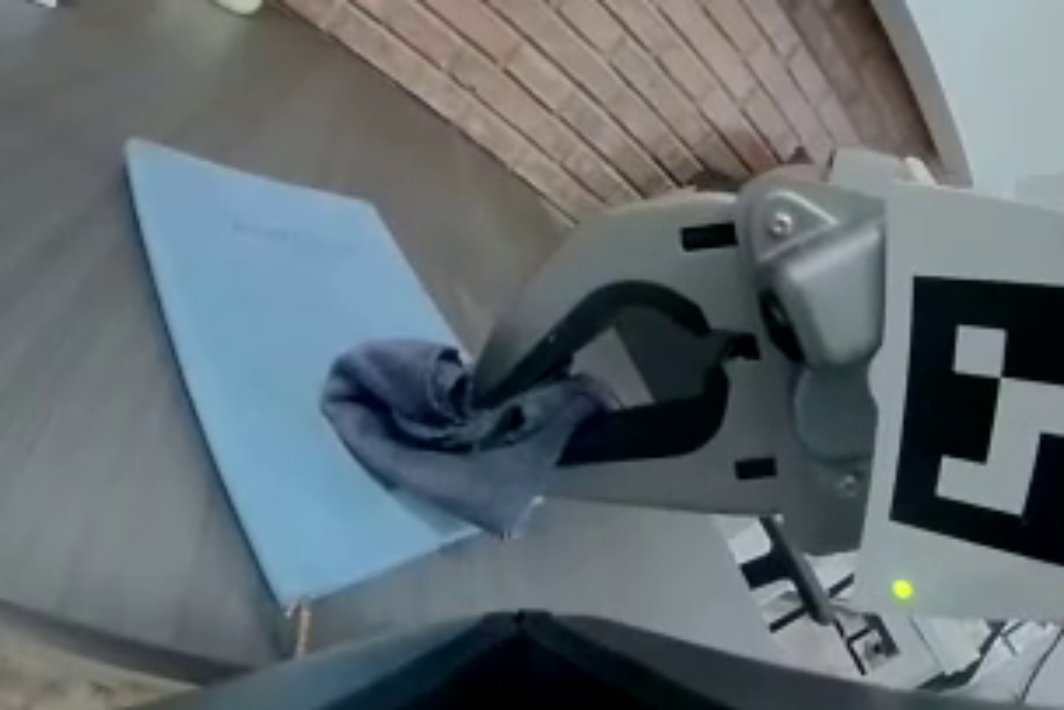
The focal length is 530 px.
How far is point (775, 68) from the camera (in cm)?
81.2
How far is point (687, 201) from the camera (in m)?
0.13
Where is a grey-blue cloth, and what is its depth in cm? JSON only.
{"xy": [400, 403], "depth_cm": 16.7}
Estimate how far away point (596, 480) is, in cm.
17.2
